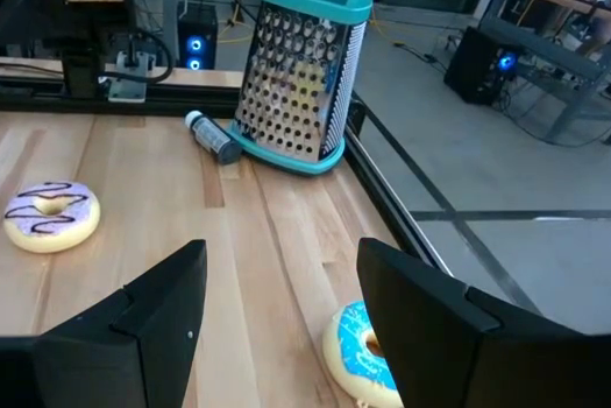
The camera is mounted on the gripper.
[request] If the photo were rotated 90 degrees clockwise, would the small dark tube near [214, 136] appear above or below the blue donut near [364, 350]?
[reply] above
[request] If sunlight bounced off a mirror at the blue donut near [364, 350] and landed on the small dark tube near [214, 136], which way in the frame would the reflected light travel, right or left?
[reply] left
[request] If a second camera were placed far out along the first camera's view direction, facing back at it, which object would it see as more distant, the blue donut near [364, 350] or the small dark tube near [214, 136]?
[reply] the blue donut
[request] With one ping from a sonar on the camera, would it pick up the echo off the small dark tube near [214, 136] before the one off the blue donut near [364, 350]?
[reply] no
